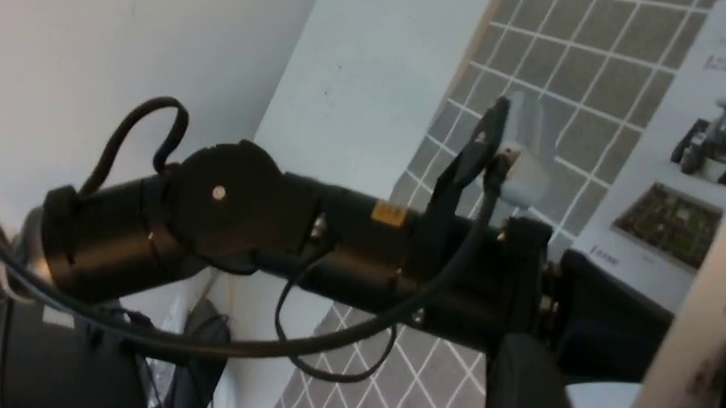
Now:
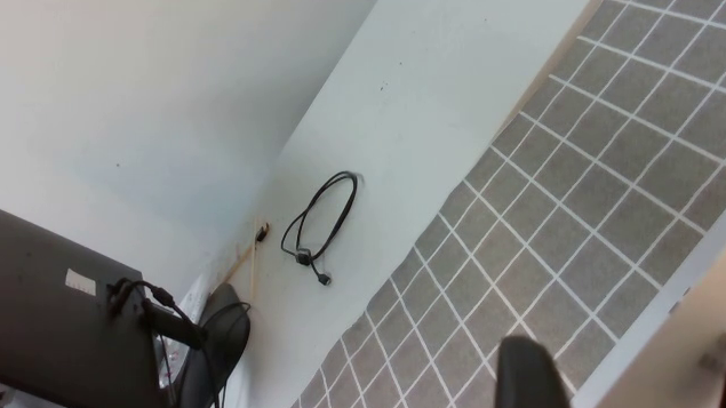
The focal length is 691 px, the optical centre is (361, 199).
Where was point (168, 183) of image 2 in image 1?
hidden
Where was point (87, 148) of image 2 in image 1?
[48, 186]
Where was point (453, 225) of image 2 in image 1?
hidden
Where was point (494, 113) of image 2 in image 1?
[425, 103]
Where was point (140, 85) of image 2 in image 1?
[91, 118]
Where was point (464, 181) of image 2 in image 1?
[406, 170]
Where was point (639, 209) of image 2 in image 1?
[555, 176]
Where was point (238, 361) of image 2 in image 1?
[222, 372]
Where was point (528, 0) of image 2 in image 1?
out of view
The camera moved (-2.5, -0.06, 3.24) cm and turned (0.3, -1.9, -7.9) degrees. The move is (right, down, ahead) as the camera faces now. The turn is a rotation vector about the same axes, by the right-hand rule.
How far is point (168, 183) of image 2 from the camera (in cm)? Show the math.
In image 1: hidden, so can't triangulate
Depth by eye ≈ 117.0 cm
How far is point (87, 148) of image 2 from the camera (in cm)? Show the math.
In image 1: (48, 186)
Lens distortion: small
Without the rotation = (48, 186) rotated by (-0.3, 1.9, 7.9) degrees = (80, 149)
Shift in x = 80 - 87 = -7 px, too small to triangulate
Depth by eye ≈ 110.9 cm
